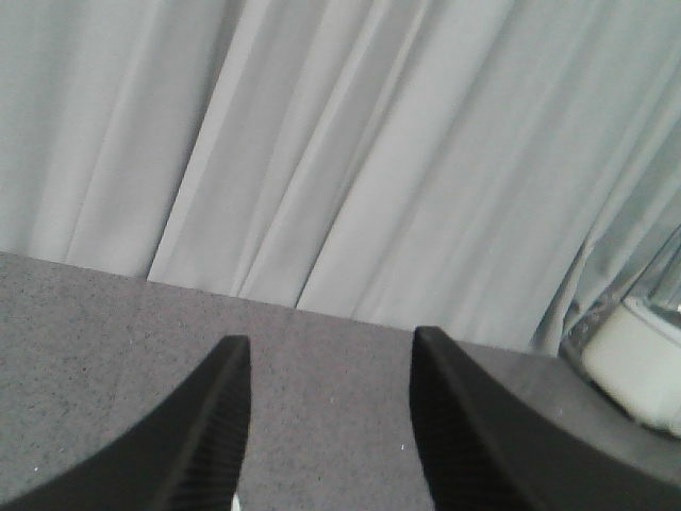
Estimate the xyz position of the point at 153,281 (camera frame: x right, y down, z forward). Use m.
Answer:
(-0.242, 0.067, 0.734)

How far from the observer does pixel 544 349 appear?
1.018 m

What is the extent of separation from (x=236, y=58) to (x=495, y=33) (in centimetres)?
33.8

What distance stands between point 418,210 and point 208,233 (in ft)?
1.070

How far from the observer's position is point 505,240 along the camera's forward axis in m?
0.886

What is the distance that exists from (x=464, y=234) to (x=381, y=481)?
0.420m

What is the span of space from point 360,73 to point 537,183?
363mm

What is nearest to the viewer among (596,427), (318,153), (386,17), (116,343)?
(116,343)

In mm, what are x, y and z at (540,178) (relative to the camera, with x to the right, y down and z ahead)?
(338, -88, 838)

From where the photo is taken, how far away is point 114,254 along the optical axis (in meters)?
0.708

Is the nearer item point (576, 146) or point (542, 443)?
point (542, 443)

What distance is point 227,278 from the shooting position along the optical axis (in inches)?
30.66

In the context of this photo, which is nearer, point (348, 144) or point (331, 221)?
point (348, 144)

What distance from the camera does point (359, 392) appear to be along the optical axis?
2.280ft

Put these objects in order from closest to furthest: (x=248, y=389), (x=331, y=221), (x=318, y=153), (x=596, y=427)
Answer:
(x=248, y=389)
(x=318, y=153)
(x=331, y=221)
(x=596, y=427)

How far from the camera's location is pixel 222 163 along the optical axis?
0.686 meters

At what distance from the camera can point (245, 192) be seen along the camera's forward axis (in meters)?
0.727

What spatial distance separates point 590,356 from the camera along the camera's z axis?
970 mm

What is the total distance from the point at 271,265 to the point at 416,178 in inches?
9.72

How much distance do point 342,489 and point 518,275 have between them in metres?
0.535

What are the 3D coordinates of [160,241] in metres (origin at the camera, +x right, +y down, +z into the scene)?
(-0.229, 0.010, 0.720)

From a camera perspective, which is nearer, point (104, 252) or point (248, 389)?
point (248, 389)

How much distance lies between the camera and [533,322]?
3.179 feet
